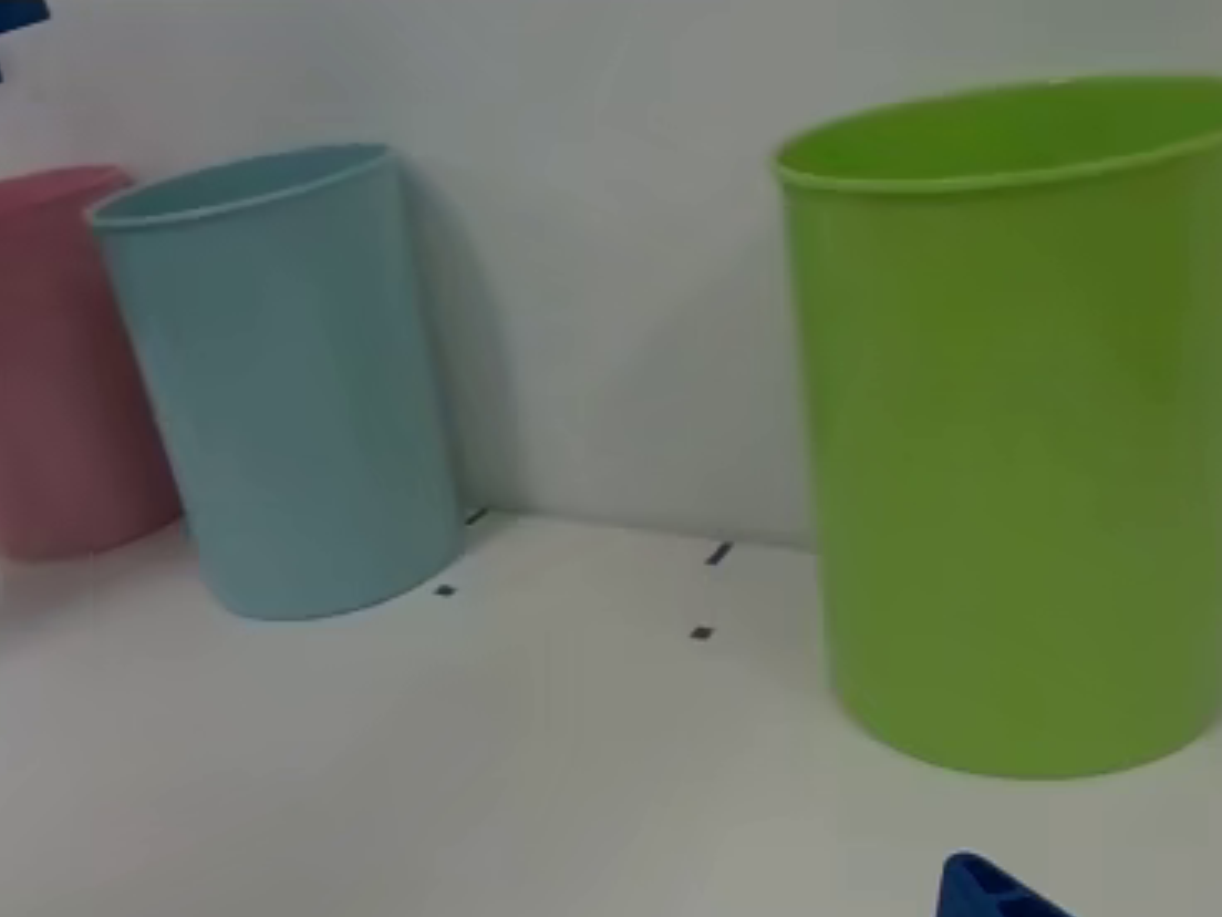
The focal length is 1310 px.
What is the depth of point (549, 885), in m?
0.474
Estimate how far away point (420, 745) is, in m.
0.565
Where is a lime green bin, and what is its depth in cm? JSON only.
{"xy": [1031, 430], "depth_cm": 39.7}
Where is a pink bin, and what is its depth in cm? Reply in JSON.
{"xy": [21, 363], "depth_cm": 74.0}
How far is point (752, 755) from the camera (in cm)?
51.9
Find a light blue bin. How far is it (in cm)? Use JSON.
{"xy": [303, 410], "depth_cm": 62.5}
